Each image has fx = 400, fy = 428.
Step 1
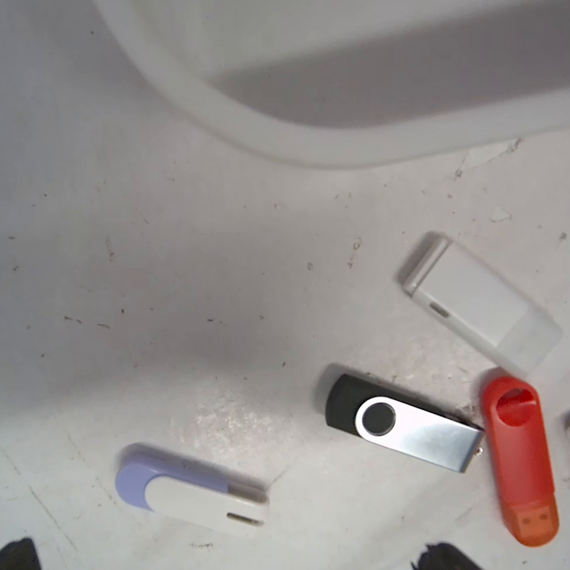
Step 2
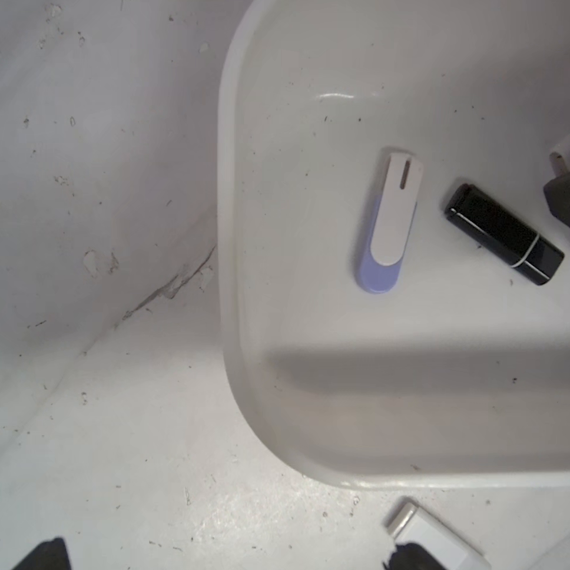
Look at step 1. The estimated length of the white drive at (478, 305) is 5.5cm.
